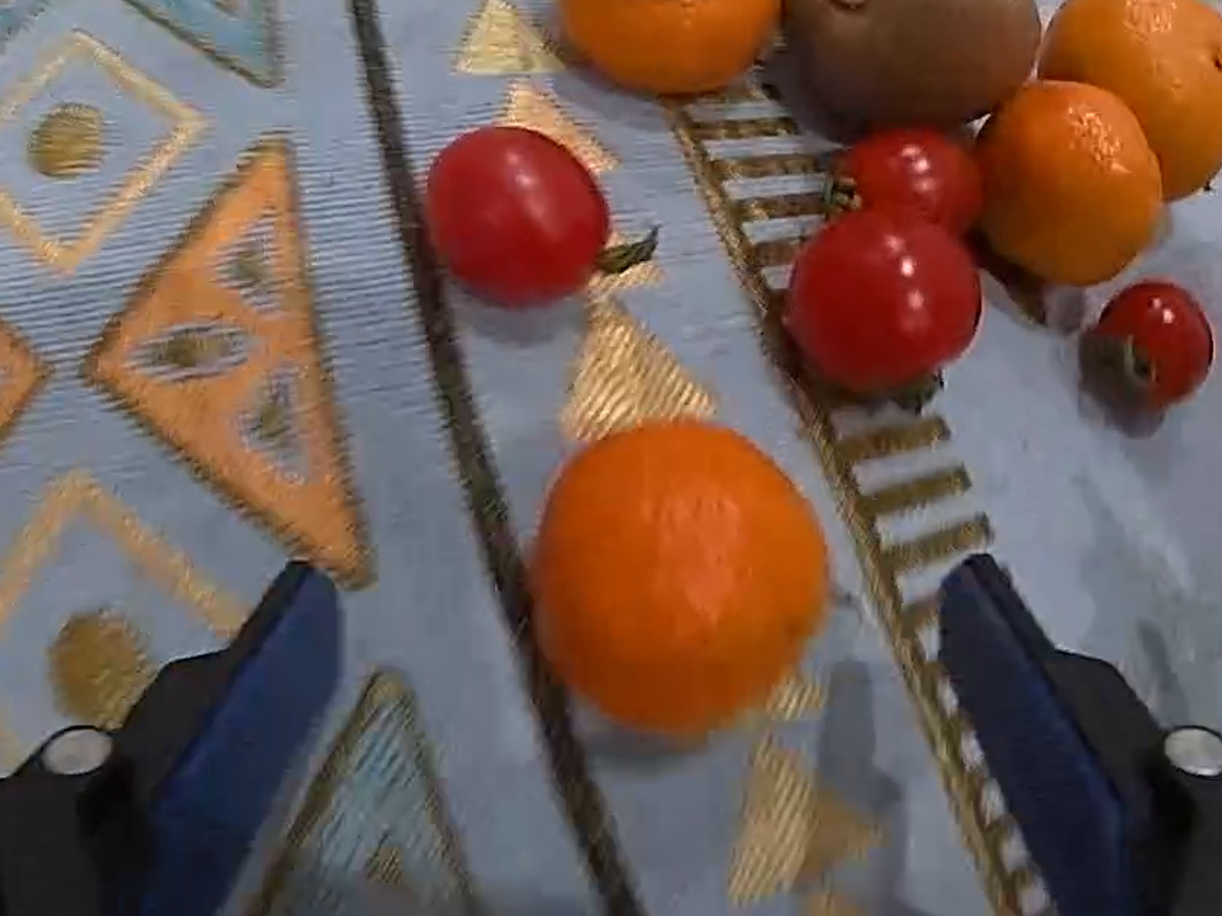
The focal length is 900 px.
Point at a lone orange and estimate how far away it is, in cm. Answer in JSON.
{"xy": [680, 570], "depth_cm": 10.1}
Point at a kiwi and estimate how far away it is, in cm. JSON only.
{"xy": [906, 9], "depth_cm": 16.4}
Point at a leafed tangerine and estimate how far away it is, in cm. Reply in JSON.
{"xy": [669, 5], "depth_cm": 16.4}
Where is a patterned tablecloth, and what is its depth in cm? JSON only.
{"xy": [83, 162], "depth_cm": 14.8}
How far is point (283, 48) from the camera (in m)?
0.172
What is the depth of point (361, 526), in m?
0.132
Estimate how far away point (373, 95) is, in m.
0.172
